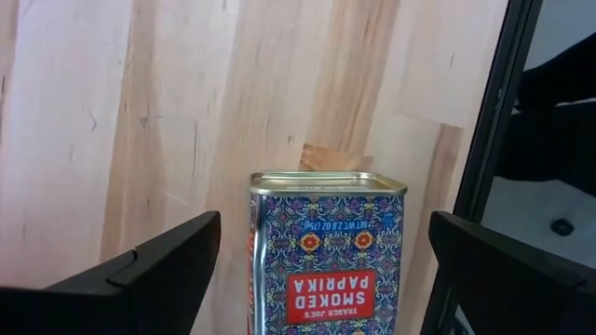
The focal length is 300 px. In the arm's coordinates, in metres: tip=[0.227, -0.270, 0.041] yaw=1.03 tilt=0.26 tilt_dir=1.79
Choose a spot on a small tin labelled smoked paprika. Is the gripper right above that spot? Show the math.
Small tin labelled smoked paprika: pixel (326, 253)
Going straight down, the gripper lands at: (322, 216)
Gap right in the image: about 0.002 m
Gap up in the image: about -0.016 m
Image right, in the arm's axes = (cos(yaw), sin(yaw)) = (cos(1.03), sin(1.03)) = (0.515, 0.857)
Image up, in the arm's axes = (-sin(yaw), cos(yaw)) = (-0.857, 0.515)
Move = gap right * image right + gap up * image up = 0.002 * (0.515, 0.857) + (-0.016) * (-0.857, 0.515) = (0.015, -0.007) m
Goal = tip + move = (0.227, -0.270) + (0.015, -0.007) = (0.242, -0.277) m
Distance to move = sqrt(0.015^2 + (-0.007)^2) = 0.017 m
Lined up (within 0.02 m)? 0.017 < 0.02, so yes
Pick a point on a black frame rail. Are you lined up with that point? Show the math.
Black frame rail: pixel (489, 158)
Going straight down, the gripper lands at: (322, 216)
Gap right in the image: about 0.115 m
Gap up in the image: about 0.013 m
Image right, in the arm's axes = (cos(yaw), sin(yaw)) = (cos(1.03), sin(1.03)) = (0.515, 0.857)
Image up, in the arm's axes = (-sin(yaw), cos(yaw)) = (-0.857, 0.515)
Move = gap right * image right + gap up * image up = 0.115 * (0.515, 0.857) + 0.013 * (-0.857, 0.515) = (0.048, 0.105) m
Goal = tip + move = (0.227, -0.270) + (0.048, 0.105) = (0.275, -0.165) m
Distance to move = sqrt(0.048^2 + 0.105^2) = 0.115 m
Lined up (within 0.02 m)? 0.115 >= 0.02, so no
